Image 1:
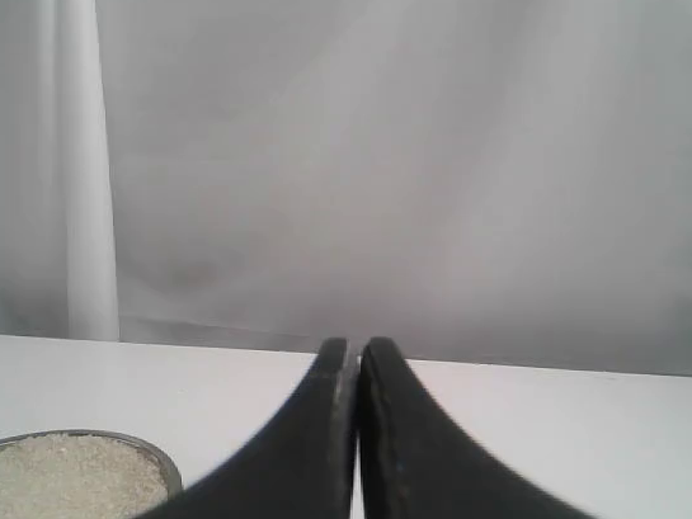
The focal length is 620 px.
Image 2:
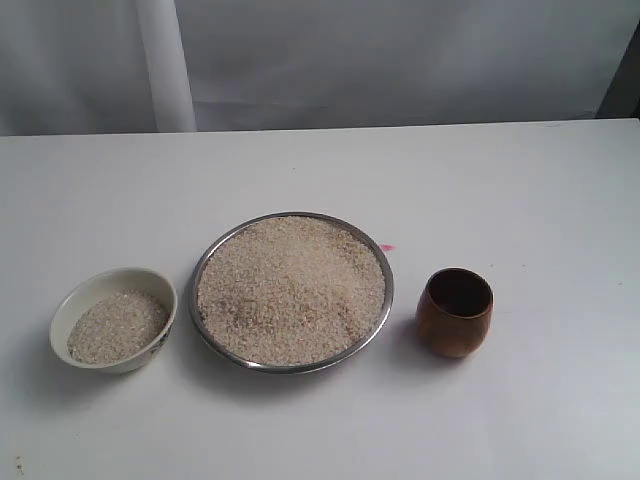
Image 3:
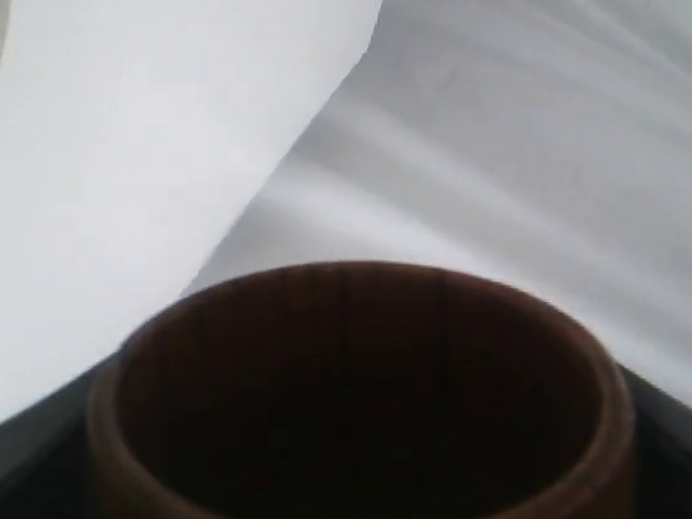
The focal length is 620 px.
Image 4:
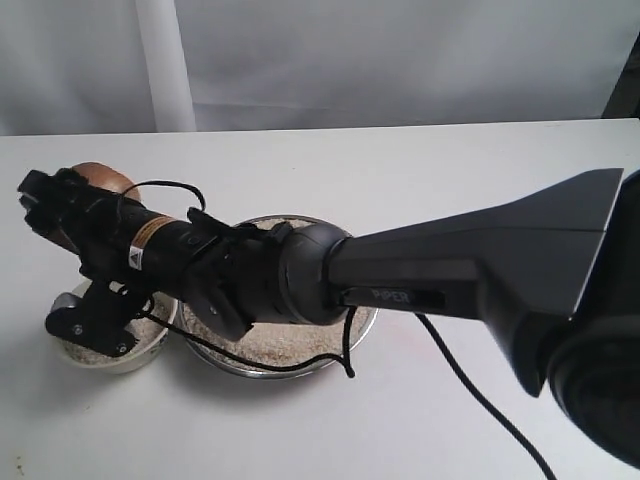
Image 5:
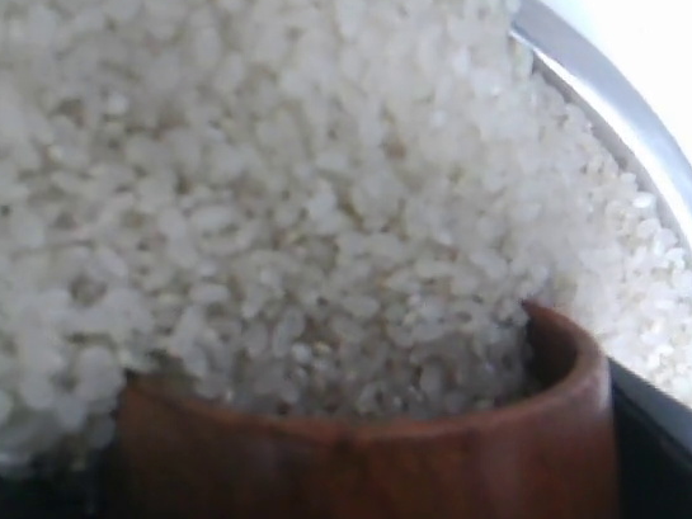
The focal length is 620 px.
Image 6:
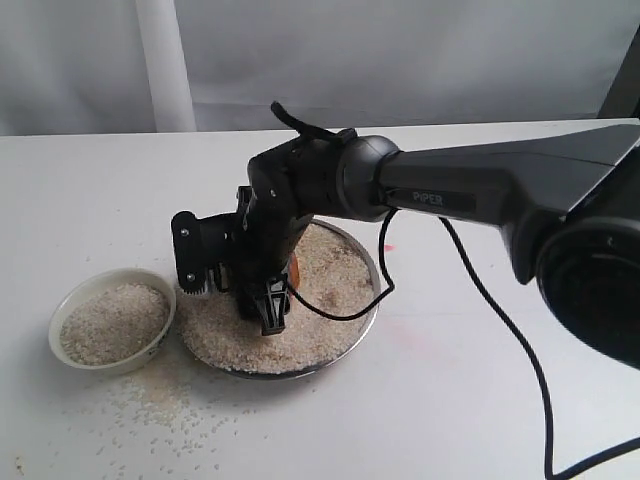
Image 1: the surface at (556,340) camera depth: 0.778 m.
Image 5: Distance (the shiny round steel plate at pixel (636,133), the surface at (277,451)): 0.097 m.
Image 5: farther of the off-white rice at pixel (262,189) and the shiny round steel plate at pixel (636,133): The shiny round steel plate.
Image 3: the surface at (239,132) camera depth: 0.478 m.
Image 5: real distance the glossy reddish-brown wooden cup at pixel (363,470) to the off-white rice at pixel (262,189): 0.041 m.
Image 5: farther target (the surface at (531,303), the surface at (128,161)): The surface at (531,303).
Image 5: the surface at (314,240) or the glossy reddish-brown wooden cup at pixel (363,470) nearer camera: The glossy reddish-brown wooden cup at pixel (363,470).
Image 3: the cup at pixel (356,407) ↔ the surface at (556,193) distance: 0.783 m.
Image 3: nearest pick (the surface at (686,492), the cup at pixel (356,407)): The surface at (686,492).
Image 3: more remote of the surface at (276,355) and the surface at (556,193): The surface at (556,193).
